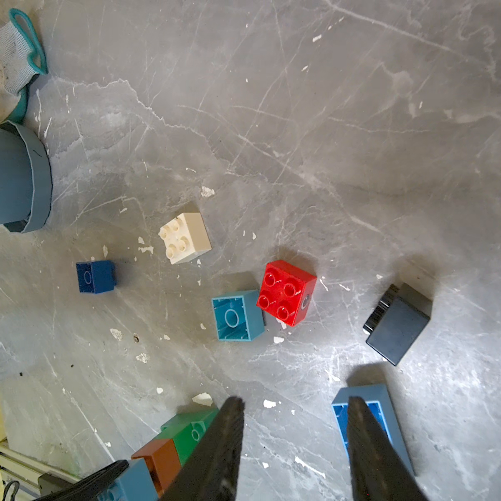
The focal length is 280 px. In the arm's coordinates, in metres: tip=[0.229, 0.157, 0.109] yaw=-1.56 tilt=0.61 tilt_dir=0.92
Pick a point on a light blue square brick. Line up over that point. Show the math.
Light blue square brick: pixel (239, 315)
Spot straight below the gripper: (367, 319)
Offset right in the picture ≈ -0.089 m
Offset up in the picture ≈ -0.007 m
Picture right, in the arm's axes = (cos(yaw), sin(yaw)) = (cos(-1.56), sin(-1.56)) = (0.011, -1.000)
Picture up, in the arm's axes = (-sin(yaw), cos(yaw)) = (1.000, 0.011)
Move = offset right * picture right + offset up * picture up = -0.089 * (0.011, -1.000) + (-0.007) * (1.000, 0.011) = (-0.008, 0.089) m
New position = tip + move = (0.229, 0.157) + (-0.008, 0.089) = (0.221, 0.246) m
Length of the move = sqrt((-0.008)^2 + 0.089^2) = 0.089 m
Already lined up (within 0.02 m)? 0.089 >= 0.02, so no
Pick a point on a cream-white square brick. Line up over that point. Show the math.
Cream-white square brick: pixel (183, 235)
Spot straight below the gripper: (367, 319)
Offset right in the picture ≈ -0.145 m
Offset up in the picture ≈ 0.048 m
Picture right, in the arm's axes = (cos(yaw), sin(yaw)) = (cos(-1.56), sin(-1.56)) = (0.011, -1.000)
Picture up, in the arm's axes = (-sin(yaw), cos(yaw)) = (1.000, 0.011)
Move = offset right * picture right + offset up * picture up = -0.145 * (0.011, -1.000) + 0.048 * (1.000, 0.011) = (0.046, 0.146) m
New position = tip + move = (0.229, 0.157) + (0.046, 0.146) = (0.275, 0.303) m
Length of the move = sqrt(0.046^2 + 0.146^2) = 0.153 m
Already lined up (within 0.02 m)? 0.153 >= 0.02, so no
